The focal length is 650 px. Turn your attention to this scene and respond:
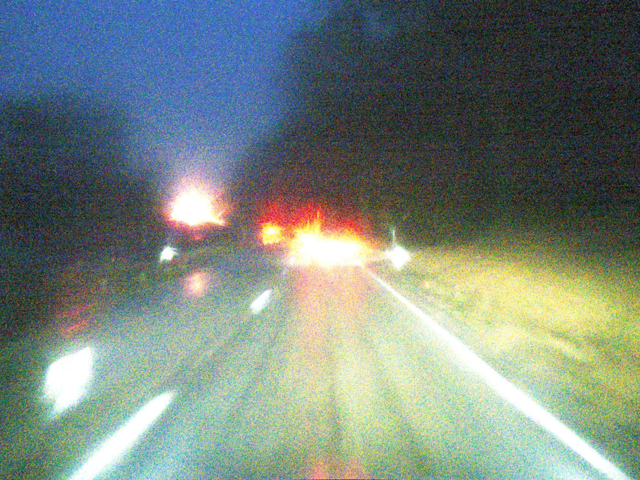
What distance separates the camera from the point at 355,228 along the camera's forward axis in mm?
26696

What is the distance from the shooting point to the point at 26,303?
4.64 metres

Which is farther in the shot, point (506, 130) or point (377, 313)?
point (506, 130)

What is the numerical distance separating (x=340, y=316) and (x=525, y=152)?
12.8 m

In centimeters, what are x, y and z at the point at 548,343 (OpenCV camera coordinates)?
(293, 127, 821)

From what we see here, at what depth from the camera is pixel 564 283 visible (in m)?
11.4

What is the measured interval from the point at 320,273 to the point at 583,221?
41.2 ft

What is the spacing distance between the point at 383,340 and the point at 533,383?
2952mm

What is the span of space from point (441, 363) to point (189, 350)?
133 inches

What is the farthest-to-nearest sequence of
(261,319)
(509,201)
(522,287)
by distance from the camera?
(509,201)
(522,287)
(261,319)

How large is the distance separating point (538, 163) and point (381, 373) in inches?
647

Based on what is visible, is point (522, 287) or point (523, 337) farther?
point (522, 287)

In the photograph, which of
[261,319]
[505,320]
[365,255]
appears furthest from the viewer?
[365,255]

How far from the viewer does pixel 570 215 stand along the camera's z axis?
687 inches

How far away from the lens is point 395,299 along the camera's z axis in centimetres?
1575

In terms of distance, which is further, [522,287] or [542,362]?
[522,287]

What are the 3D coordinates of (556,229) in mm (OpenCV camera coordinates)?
(6468, -290, 17473)

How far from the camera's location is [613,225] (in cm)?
1426

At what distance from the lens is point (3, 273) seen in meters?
5.32

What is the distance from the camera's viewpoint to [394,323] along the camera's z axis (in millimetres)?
11274

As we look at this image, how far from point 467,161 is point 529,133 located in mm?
9581

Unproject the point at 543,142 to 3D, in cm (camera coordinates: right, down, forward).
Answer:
(763, -319, 2185)

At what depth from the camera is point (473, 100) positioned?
24209mm
